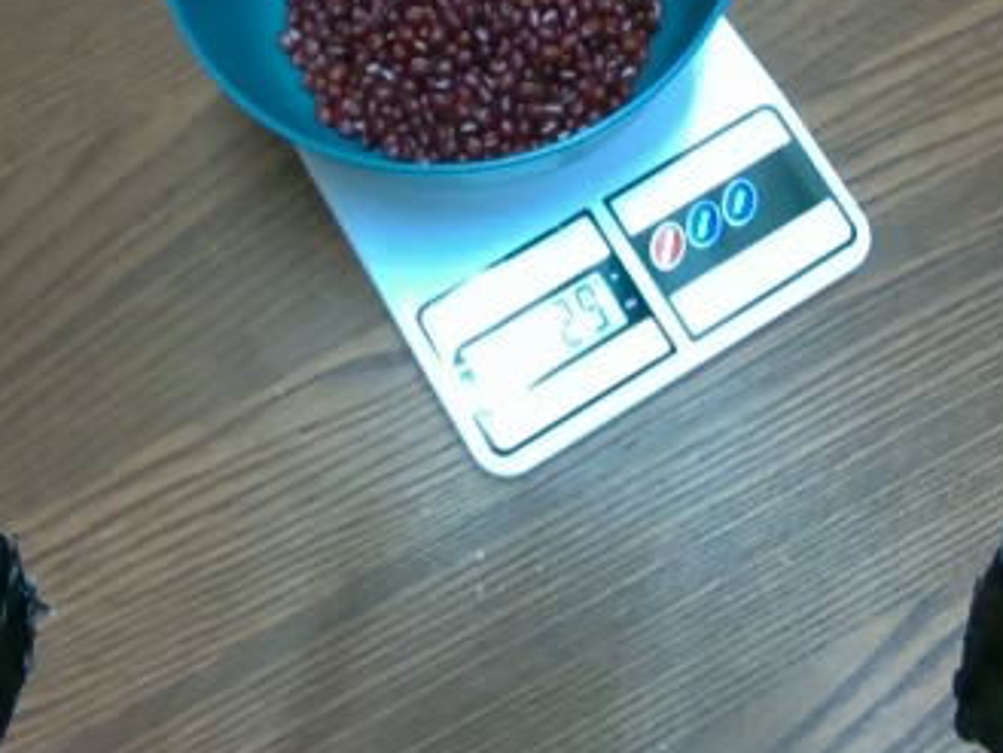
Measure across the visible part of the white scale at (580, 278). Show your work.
True size ≈ 15.1 cm
Edge pixels: (397, 325), (786, 102)
Size in pixels = √((786 − 397)² + (325 − 102)²) = 448 px
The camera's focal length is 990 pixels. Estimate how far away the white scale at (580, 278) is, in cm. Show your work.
Depth = focal length × true size ÷ size in pixels = 990 × 15.1 ÷ 448 = 33.4 cm
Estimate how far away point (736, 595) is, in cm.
31.4
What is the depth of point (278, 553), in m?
0.33
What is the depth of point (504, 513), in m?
0.33
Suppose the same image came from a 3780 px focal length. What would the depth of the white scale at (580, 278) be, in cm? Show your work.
Depth = focal length × true size ÷ size in pixels = 3780 × 15.1 ÷ 448 = 127.4 cm
